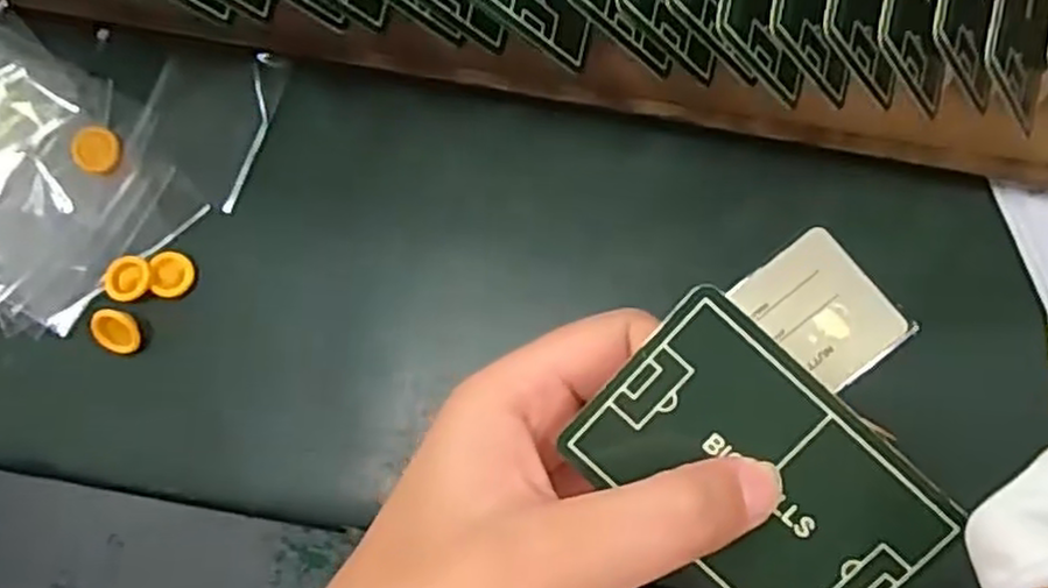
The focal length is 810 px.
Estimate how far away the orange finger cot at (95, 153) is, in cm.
35.8
